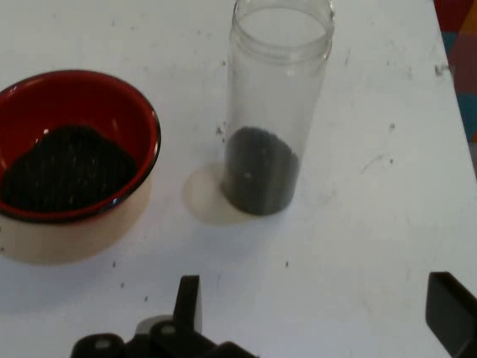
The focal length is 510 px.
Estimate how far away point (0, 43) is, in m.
0.550
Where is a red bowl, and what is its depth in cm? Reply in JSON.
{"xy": [45, 101], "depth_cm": 44.9}
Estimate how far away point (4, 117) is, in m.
0.427
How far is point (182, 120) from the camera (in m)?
0.493
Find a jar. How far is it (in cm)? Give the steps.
Pixel: (280, 38)
Opposite edges: (227, 103), (313, 108)
Size in the image = sqrt((313 - 227)^2 + (108 - 103)^2) = 86 px
True size: about 5.8 cm
Distance = focal length * true size / size in the image = 510 * 5.8 / 86 = 34.4 cm
